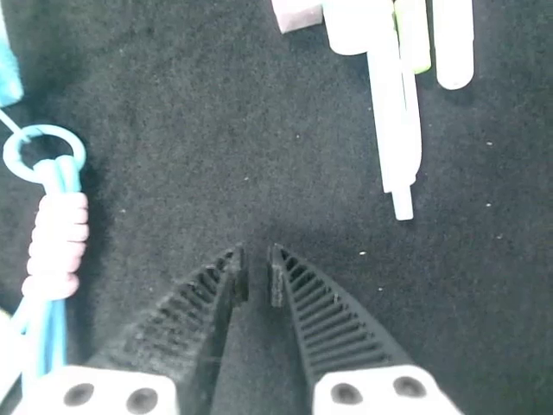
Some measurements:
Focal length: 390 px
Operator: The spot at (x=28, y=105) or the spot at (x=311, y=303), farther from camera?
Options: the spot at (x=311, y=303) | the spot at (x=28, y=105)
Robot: the spot at (x=28, y=105)
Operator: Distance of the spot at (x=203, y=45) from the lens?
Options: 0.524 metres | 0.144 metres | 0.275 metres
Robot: 0.144 metres
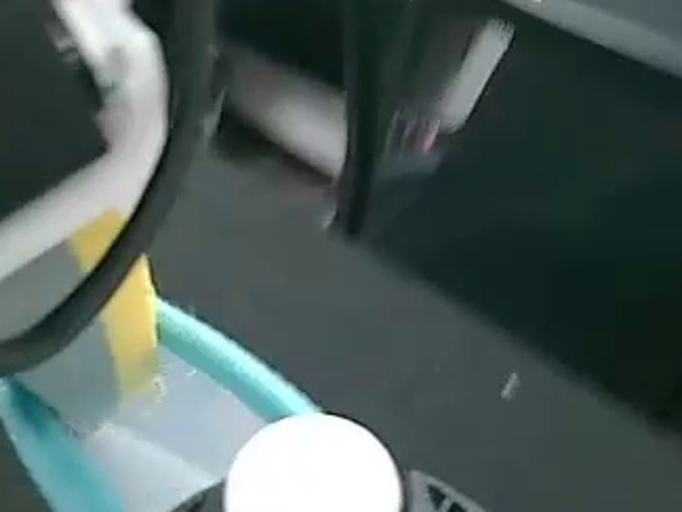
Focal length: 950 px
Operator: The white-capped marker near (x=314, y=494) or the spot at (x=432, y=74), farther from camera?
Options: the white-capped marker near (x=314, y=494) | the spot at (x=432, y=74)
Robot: the spot at (x=432, y=74)
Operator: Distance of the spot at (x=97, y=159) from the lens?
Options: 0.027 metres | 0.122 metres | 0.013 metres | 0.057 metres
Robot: 0.122 metres
